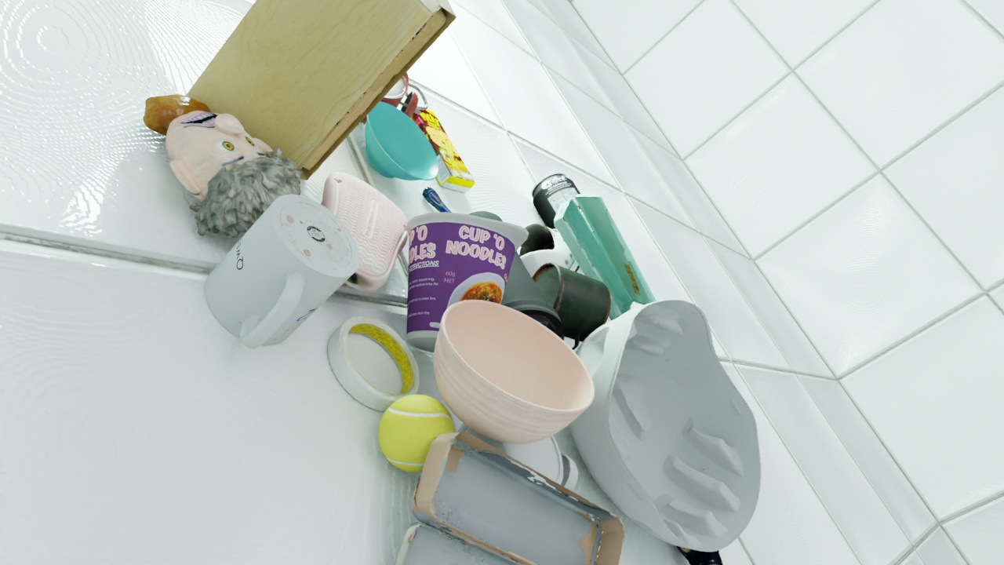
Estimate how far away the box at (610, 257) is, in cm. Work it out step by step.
Edges: (571, 198), (629, 308)
Actual size ≈ 17.4 cm
Size in the image = sqrt((629 - 571)^2 + (308 - 198)^2) = 124 px
Focal length ≈ 720 px
Distance from the camera = focal length * actual size / size in the image = 720 * 17.4 / 124 = 101.0 cm
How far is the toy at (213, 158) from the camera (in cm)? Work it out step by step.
Edges: (168, 95), (237, 238)
Actual size ≈ 14.4 cm
Size in the image = sqrt((237 - 168)^2 + (238 - 95)^2) = 159 px
Distance from the camera = focal length * actual size / size in the image = 720 * 14.4 / 159 = 65.2 cm
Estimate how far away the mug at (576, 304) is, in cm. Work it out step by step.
Edges: (543, 265), (584, 339)
Actual size ≈ 10.6 cm
Size in the image = sqrt((584 - 543)^2 + (339 - 265)^2) = 85 px
Distance from the camera = focal length * actual size / size in the image = 720 * 10.6 / 85 = 89.8 cm
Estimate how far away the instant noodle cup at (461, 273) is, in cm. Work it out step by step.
Edges: (432, 212), (432, 350)
Actual size ≈ 14.1 cm
Size in the image = 350 - 212 = 138 px
Distance from the camera = focal length * actual size / size in the image = 720 * 14.1 / 138 = 73.6 cm
